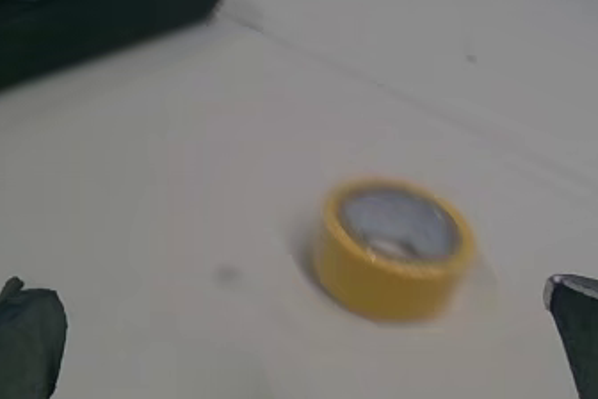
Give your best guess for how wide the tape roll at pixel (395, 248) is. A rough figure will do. I'd say 4 cm.
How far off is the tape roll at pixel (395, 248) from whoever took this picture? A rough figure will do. 20 cm or so.
